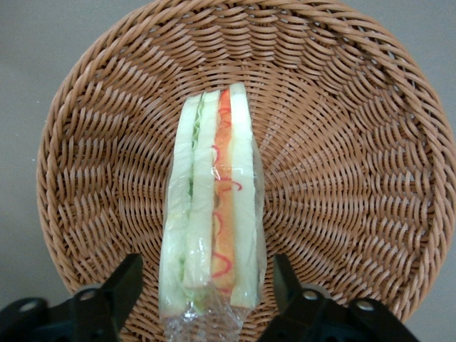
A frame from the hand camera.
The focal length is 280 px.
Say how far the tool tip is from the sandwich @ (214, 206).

0.045 m.

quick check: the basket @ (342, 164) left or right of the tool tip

Right.

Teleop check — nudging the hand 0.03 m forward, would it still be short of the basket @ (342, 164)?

Yes.

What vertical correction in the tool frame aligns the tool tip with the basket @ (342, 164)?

Up by 0.050 m.

